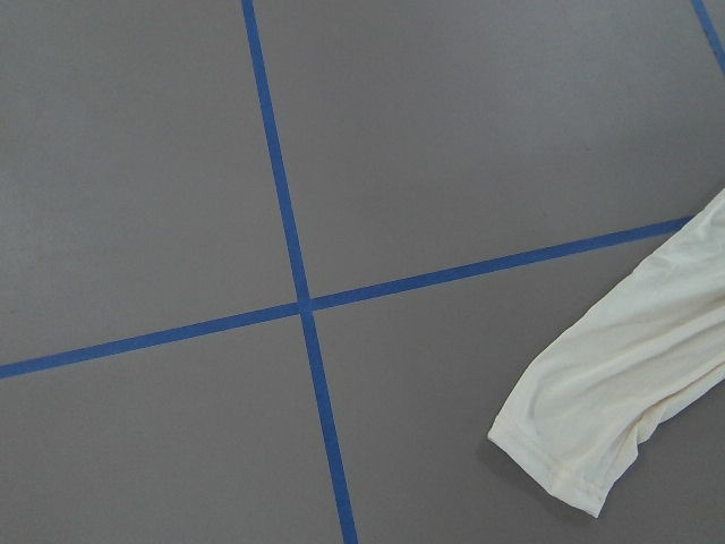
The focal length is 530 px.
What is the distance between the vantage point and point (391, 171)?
0.439 m

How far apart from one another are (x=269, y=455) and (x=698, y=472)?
31.1 centimetres

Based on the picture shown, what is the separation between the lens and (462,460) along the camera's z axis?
38.2 cm

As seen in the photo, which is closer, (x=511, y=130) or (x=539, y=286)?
(x=539, y=286)

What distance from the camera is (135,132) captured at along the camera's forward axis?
45.1 centimetres

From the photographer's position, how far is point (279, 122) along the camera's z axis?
0.451 metres

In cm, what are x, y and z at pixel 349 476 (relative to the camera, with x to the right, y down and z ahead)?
(-1.0, 14.6, 38.1)

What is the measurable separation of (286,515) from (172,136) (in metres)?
0.317

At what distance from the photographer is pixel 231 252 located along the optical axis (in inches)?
16.67

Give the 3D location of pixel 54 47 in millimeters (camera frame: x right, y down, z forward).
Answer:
(-278, -206, 472)

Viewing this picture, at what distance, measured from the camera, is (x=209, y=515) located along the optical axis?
1.232 feet

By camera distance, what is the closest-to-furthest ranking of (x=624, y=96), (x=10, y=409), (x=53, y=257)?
(x=10, y=409) → (x=53, y=257) → (x=624, y=96)

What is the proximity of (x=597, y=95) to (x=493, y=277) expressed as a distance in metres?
0.189

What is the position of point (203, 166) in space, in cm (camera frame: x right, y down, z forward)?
(-13.4, -9.1, 44.2)

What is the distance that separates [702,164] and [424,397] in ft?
0.993

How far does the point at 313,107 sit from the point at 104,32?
0.677ft

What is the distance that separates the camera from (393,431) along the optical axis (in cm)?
38.8

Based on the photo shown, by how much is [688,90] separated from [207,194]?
0.421 m

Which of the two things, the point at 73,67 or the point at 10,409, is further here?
the point at 73,67

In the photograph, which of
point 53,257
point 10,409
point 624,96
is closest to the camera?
point 10,409

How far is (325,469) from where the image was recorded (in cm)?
38.2

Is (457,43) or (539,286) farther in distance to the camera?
(457,43)

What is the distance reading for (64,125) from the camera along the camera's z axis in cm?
45.3
